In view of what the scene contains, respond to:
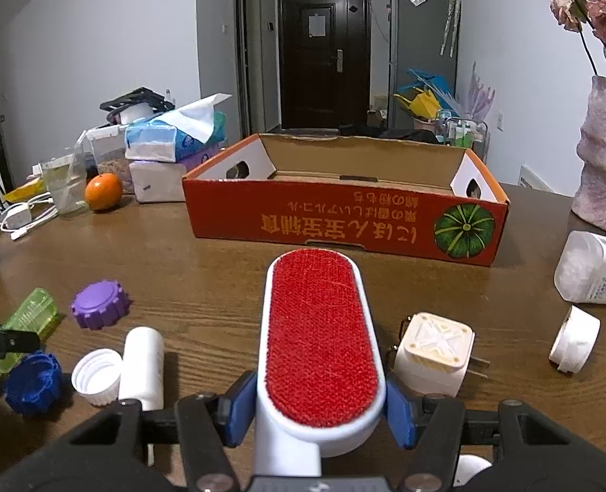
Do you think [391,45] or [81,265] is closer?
[81,265]

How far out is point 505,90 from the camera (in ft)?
4.877

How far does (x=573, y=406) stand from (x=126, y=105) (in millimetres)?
684

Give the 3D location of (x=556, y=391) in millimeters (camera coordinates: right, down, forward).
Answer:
(179, 96, 186)

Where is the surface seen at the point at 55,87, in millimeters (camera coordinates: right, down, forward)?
(-2381, -1635, 2570)

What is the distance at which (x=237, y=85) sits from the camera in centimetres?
328.8

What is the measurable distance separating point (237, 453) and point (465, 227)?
271mm

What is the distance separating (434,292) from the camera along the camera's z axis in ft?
0.958

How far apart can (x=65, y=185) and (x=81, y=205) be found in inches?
1.94

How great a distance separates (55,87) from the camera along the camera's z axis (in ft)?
8.449

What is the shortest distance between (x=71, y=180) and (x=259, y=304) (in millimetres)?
441

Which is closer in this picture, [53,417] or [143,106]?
[53,417]

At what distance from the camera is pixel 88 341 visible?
0.250 metres

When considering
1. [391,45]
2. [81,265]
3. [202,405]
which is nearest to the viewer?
[202,405]

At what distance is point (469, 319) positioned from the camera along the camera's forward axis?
0.851 feet

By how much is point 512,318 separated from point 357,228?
0.167 m

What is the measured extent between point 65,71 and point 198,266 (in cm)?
348.8

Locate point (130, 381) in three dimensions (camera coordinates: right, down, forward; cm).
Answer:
(-10.6, 7.8, 18.5)

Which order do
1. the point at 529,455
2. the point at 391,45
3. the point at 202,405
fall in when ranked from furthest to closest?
the point at 391,45, the point at 202,405, the point at 529,455

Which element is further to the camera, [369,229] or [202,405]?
[369,229]

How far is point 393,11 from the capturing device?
7.821 feet

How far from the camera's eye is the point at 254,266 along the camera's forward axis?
339mm

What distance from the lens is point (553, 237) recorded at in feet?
1.273
